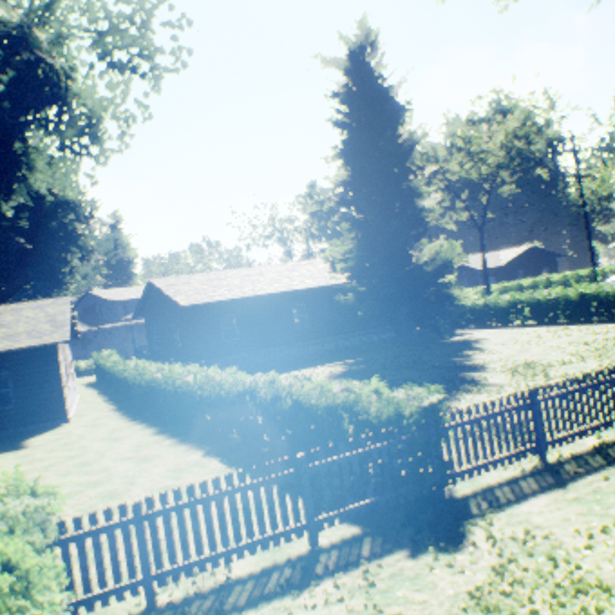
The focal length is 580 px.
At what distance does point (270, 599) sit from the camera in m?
7.38

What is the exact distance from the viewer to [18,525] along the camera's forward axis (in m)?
4.91

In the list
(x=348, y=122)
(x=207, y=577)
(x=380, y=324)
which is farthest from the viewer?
(x=380, y=324)

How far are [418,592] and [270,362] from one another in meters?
29.6

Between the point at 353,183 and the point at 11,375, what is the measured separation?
2316 centimetres

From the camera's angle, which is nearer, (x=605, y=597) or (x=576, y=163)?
(x=605, y=597)

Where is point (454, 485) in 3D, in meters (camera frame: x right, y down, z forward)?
(2.43, 3.00, 10.16)

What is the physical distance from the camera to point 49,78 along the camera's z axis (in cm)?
2104

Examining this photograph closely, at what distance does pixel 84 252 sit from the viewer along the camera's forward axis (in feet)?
148

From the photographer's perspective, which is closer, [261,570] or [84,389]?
[261,570]

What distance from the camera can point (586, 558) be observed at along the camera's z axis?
7.58 m

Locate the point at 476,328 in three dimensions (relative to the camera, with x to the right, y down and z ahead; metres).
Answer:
(11.60, 1.40, 41.98)

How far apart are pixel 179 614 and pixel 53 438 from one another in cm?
1608

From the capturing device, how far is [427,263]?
35.9 m

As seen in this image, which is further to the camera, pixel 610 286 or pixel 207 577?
pixel 610 286

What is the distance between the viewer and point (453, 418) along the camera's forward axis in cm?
1042

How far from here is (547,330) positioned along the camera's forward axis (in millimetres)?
34008

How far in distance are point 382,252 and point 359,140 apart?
7.24 metres

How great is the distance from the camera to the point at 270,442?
1461 centimetres

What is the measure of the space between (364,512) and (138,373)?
17708 mm

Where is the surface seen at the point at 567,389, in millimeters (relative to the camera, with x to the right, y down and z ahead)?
(4966, 1583, 11845)

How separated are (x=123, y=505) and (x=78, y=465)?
9.77 metres

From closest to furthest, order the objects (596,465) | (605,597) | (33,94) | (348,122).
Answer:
(605,597), (596,465), (33,94), (348,122)
